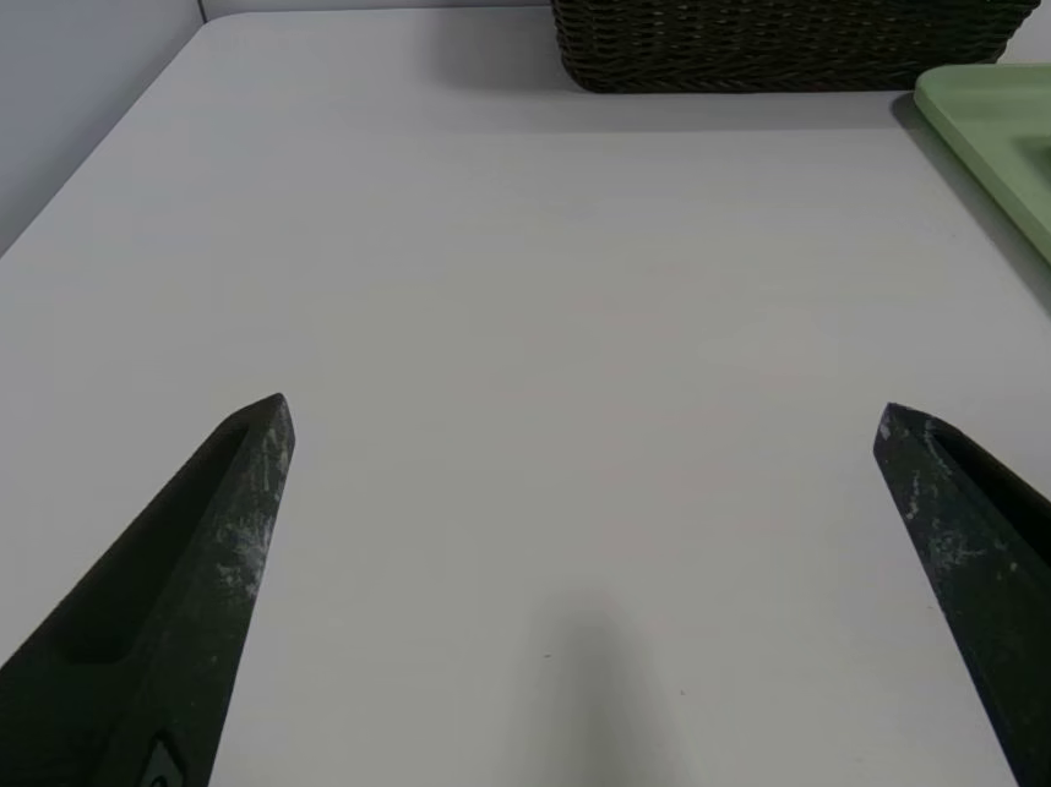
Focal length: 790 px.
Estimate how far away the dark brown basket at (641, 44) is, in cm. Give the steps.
Actual span: about 23.2 cm
Edge pixels: (560, 45), (1005, 45)
Span in pixels = 1005 - 560 = 445 px
Distance from the camera = focal length * actual span / span in pixels = 790 * 23.2 / 445 = 41.2 cm
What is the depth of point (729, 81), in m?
0.427
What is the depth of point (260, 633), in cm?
19.8
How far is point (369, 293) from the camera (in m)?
0.303
